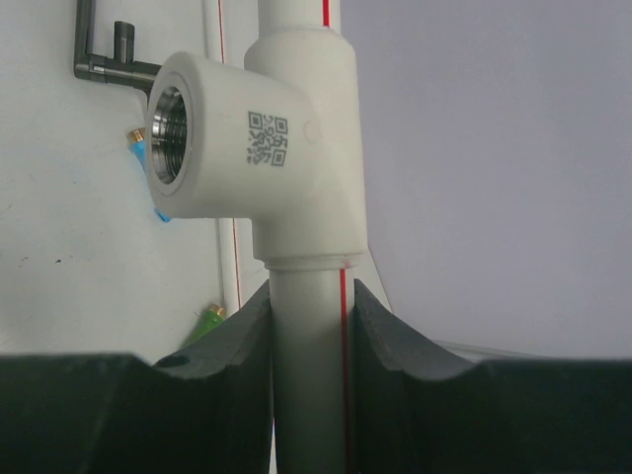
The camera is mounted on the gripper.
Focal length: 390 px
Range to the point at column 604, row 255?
About 49.7 cm

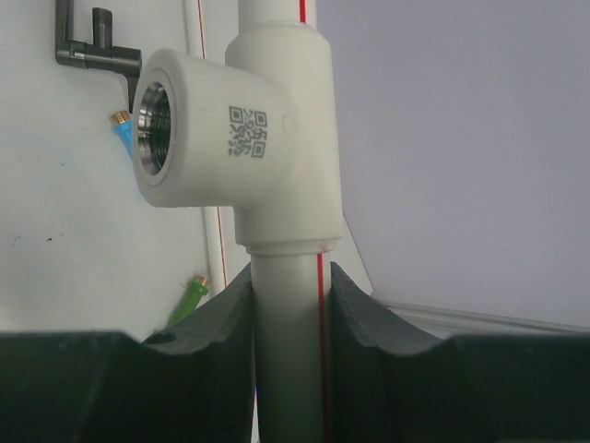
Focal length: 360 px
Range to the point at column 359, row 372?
About 6.2 cm

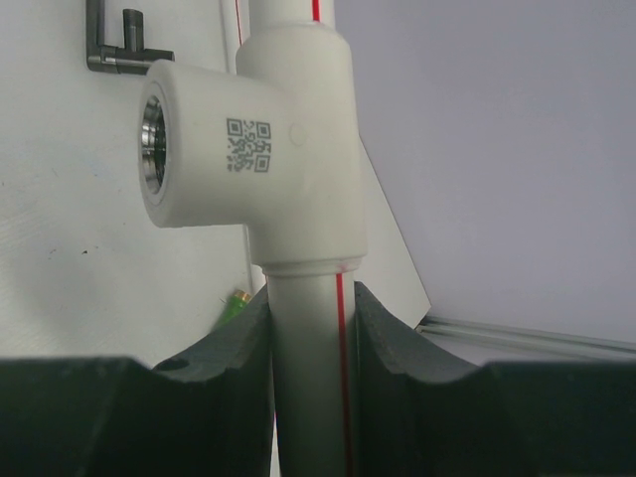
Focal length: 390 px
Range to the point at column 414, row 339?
About 9.0 cm

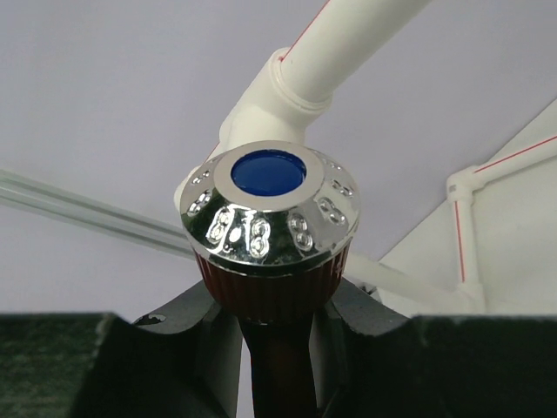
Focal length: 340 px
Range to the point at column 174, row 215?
About 49.8 cm

